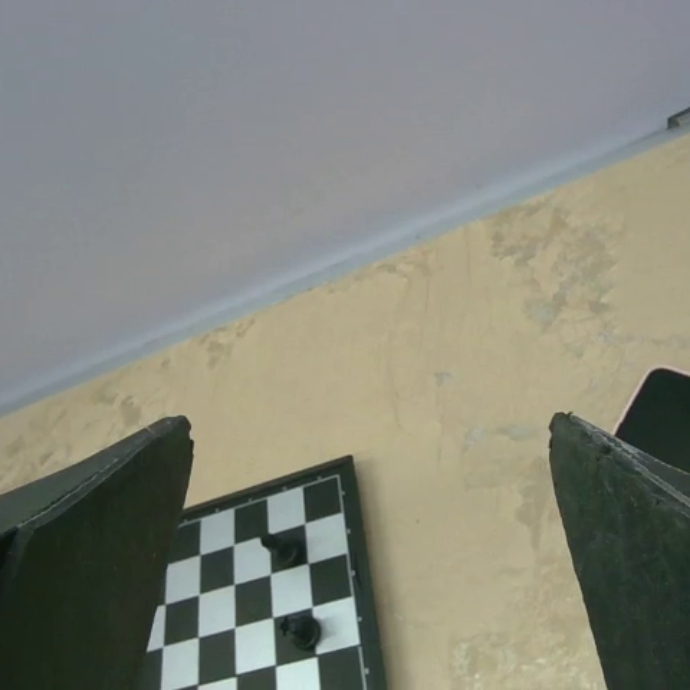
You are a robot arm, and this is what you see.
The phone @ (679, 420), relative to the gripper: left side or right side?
Should be right.
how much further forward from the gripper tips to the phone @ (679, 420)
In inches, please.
Roughly 8.1 in.
